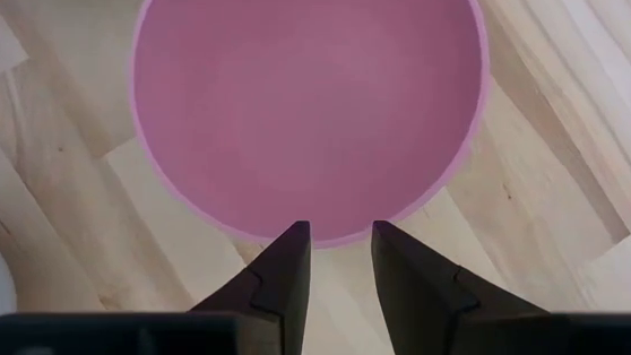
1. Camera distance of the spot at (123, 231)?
roughly 23.3 centimeters
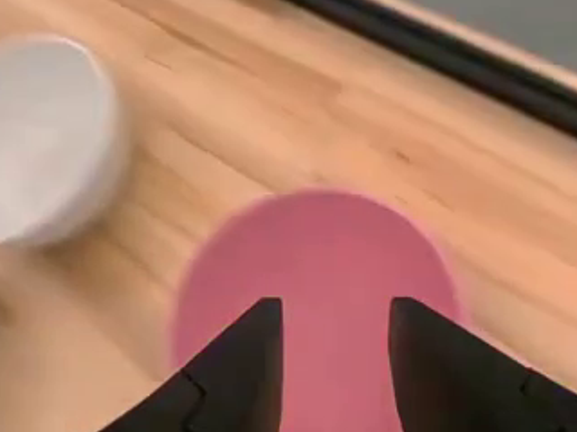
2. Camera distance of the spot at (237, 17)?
roughly 46.3 centimeters
